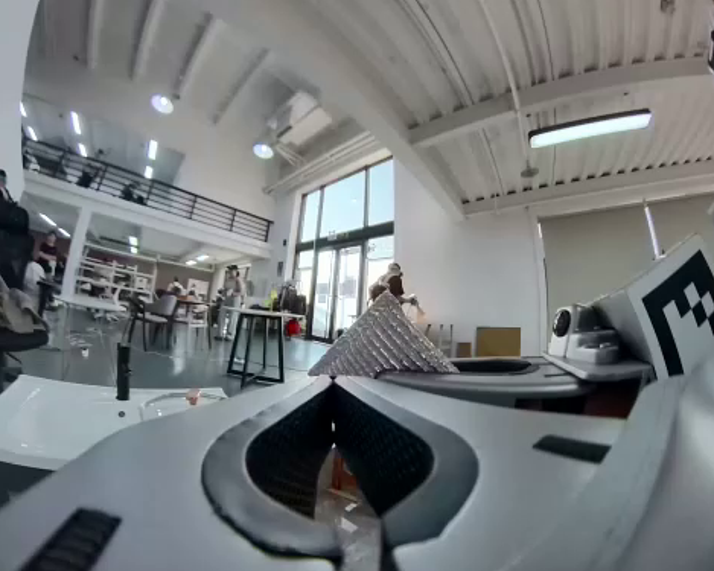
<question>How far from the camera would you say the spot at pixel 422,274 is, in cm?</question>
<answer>Roughly 389 centimeters</answer>
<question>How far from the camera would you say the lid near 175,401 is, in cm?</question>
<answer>Roughly 58 centimeters</answer>
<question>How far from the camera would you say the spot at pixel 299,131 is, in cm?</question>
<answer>Roughly 486 centimeters</answer>
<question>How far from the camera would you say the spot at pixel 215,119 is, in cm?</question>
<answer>Roughly 490 centimeters</answer>
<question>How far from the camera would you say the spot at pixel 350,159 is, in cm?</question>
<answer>Roughly 520 centimeters</answer>
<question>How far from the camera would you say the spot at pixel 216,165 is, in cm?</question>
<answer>Roughly 545 centimeters</answer>
